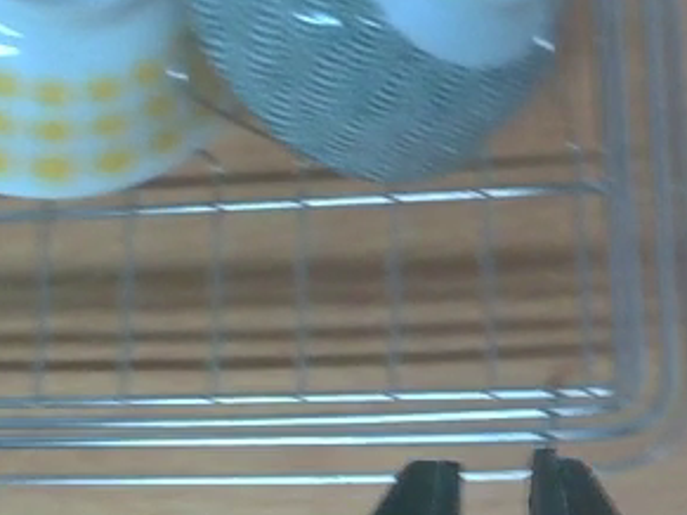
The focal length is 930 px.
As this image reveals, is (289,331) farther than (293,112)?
Yes

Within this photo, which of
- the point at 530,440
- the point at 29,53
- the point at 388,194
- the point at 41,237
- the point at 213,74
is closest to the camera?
the point at 29,53

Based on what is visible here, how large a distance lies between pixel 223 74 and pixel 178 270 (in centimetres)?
11.5

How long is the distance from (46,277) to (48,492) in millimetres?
75

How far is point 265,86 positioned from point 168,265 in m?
0.12

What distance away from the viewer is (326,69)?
23.9 cm

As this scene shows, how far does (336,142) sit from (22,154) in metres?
0.09

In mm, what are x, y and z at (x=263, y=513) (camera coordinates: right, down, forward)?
(-25, 85, 324)

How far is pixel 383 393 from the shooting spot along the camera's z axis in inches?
12.49

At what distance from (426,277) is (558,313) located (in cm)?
4.7

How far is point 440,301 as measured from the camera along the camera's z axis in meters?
0.32

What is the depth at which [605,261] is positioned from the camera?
1.000ft

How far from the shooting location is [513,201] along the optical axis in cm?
31.6

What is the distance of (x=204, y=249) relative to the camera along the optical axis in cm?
34.5

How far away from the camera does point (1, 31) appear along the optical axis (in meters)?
0.24

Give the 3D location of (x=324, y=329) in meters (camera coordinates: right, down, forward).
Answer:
(-0.006, 0.024, 0.328)

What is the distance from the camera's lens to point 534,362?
30.6 cm

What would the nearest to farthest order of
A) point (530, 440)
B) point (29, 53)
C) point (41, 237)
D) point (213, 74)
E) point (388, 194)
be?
point (29, 53) → point (213, 74) → point (530, 440) → point (388, 194) → point (41, 237)

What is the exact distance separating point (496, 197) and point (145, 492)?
0.513ft

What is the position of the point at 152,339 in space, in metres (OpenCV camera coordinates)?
(-0.066, 0.028, 0.344)

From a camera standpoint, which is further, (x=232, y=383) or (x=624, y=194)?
(x=232, y=383)

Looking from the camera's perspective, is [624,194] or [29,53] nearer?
[29,53]

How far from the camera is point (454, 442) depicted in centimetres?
30.9
